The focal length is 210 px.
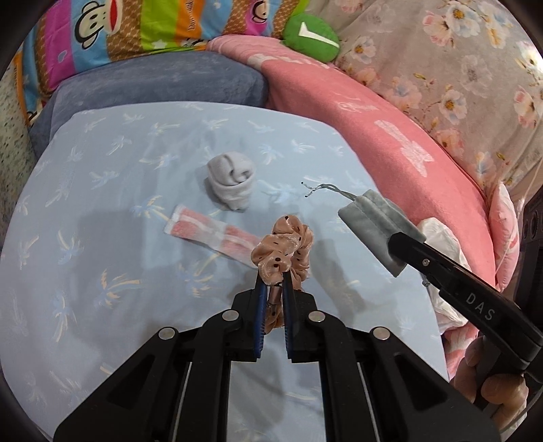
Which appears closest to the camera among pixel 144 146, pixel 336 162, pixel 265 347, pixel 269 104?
pixel 265 347

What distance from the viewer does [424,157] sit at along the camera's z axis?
0.54 meters

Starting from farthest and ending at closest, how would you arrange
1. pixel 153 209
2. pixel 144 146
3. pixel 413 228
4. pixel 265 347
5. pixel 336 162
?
pixel 336 162
pixel 144 146
pixel 153 209
pixel 265 347
pixel 413 228

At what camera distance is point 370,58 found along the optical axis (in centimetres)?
79.5

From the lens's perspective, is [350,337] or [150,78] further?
[150,78]

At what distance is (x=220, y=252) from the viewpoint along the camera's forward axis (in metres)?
0.21

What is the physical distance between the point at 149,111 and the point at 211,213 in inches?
10.82

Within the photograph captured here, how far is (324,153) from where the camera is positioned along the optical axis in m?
0.39

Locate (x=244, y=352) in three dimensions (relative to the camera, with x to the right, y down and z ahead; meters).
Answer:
(-0.012, 0.048, 0.065)

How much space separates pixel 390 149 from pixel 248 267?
0.46 metres

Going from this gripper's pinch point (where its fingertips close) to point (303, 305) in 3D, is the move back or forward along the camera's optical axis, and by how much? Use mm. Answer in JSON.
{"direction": "back", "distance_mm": 44}

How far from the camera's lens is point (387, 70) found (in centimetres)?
78.1

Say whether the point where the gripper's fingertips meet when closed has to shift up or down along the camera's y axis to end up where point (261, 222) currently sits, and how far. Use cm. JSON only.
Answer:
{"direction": "up", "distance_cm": 3.4}

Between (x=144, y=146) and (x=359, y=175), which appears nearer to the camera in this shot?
(x=144, y=146)

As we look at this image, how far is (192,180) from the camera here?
250 mm

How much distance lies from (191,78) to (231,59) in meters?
0.33

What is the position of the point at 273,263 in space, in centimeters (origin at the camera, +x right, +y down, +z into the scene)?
(-0.1, 2.2, 10.8)

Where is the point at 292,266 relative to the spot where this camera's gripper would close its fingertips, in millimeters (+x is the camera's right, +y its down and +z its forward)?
(11, -5, 10)

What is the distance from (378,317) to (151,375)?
0.26 meters

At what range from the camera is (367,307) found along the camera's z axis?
0.750ft

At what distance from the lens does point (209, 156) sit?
11.10 inches

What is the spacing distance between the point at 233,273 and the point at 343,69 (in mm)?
1306

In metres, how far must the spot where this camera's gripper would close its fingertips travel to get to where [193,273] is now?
0.10

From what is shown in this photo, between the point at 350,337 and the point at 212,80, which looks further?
the point at 212,80

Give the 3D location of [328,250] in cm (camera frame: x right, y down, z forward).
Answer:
(6.7, 3.6, 25.8)

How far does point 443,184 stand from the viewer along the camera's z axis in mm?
488

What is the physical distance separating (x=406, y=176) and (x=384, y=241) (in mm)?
395
